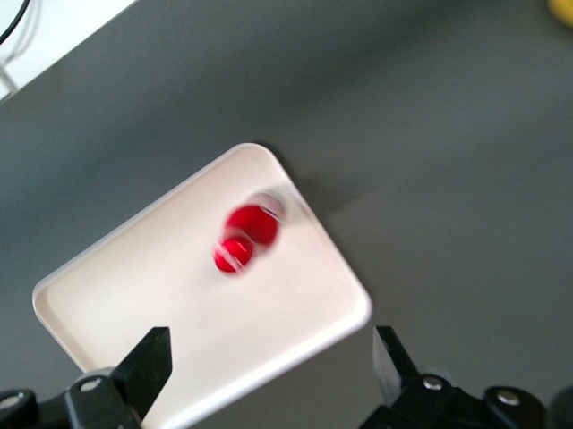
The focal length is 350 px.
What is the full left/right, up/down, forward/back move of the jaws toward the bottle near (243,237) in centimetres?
left: 3.3cm, then up: 1.3cm, then forward: 16.0cm
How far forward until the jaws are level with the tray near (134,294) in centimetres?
about 28.0cm
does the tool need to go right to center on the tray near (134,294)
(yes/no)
no
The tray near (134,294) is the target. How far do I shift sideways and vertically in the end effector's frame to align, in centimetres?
left: 19.3cm, then down: 8.6cm
